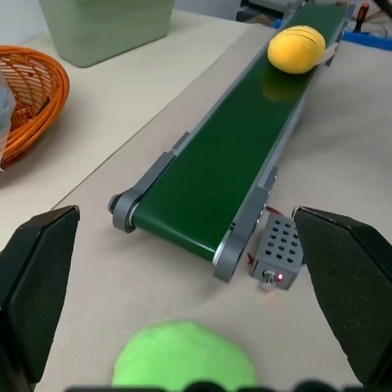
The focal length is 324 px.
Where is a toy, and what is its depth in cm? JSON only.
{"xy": [296, 47], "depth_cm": 42.2}
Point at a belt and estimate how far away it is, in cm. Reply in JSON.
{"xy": [223, 172], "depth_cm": 30.4}
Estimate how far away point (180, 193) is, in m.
0.29
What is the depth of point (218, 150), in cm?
32.9
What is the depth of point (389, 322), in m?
0.06
